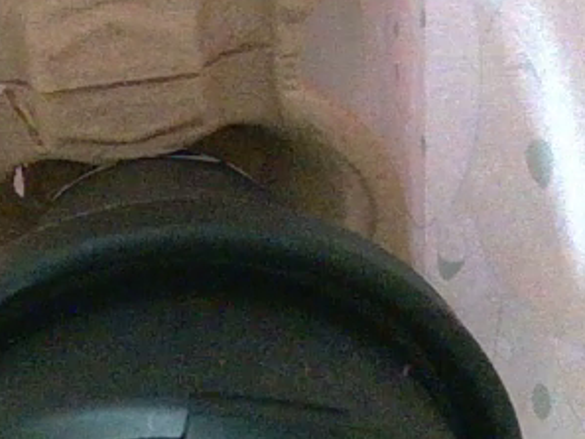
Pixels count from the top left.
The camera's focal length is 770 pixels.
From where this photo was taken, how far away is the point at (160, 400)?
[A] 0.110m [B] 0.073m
[B]
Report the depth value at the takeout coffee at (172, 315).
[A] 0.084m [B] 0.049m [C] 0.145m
[A]
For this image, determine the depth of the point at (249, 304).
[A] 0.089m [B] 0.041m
[A]
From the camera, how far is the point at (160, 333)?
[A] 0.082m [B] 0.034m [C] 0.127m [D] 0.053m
[A]
